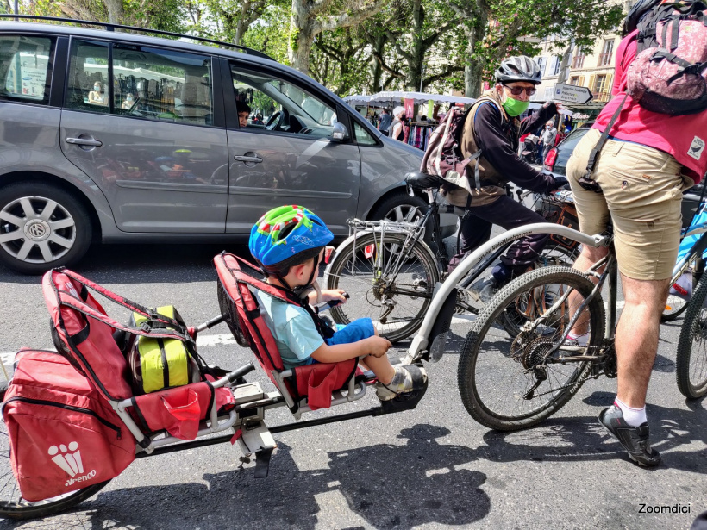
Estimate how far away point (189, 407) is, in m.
1.84
